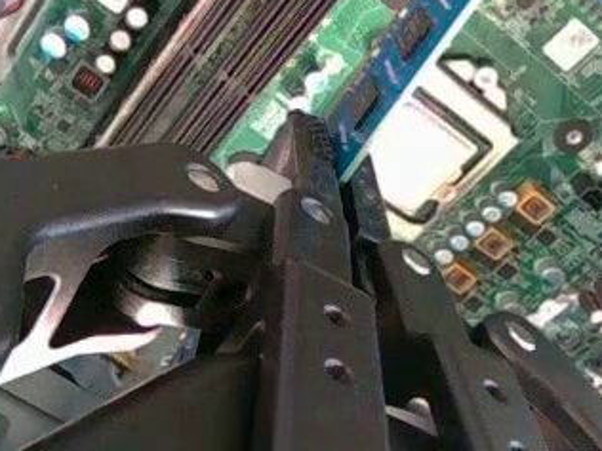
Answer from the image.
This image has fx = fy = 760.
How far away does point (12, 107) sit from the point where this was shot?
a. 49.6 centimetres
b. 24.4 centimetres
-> b.
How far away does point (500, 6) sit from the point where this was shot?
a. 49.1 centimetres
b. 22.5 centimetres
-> b.
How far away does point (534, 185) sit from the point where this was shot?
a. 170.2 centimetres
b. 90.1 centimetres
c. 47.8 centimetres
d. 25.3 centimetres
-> d.
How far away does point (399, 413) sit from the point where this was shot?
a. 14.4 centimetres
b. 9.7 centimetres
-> b.
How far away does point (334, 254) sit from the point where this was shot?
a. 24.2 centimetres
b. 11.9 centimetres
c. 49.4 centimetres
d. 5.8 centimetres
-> b.
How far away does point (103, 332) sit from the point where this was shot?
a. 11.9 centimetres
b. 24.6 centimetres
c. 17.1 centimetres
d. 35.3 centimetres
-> a.
